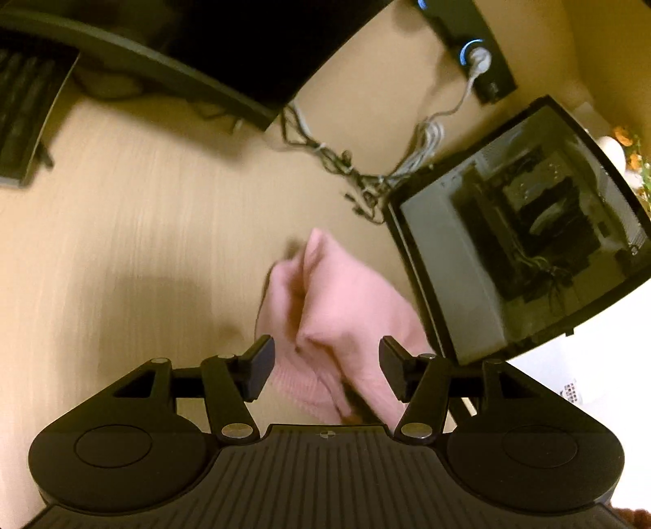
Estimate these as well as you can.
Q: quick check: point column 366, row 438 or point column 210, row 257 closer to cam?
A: Point column 366, row 438.
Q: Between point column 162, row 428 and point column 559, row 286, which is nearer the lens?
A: Point column 162, row 428.
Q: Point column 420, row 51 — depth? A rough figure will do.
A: 391 millimeters.
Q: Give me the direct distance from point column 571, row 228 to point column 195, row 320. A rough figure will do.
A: 518 millimeters.
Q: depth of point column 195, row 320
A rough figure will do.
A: 221 millimeters.
